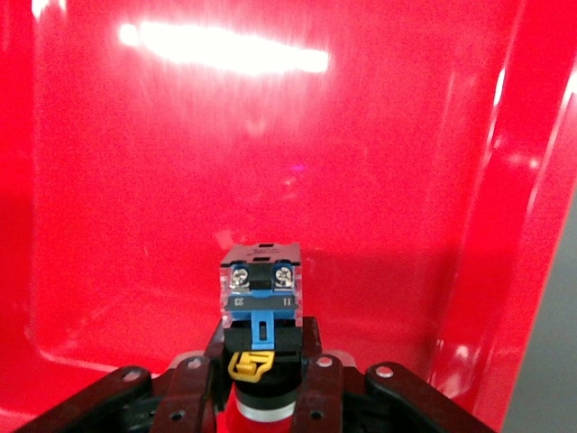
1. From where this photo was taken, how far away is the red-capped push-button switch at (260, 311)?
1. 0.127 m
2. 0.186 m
1. 0.127 m
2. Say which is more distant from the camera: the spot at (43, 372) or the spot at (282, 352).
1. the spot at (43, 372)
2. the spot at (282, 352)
1. the spot at (43, 372)
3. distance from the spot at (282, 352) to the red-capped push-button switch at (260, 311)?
0.019 m.
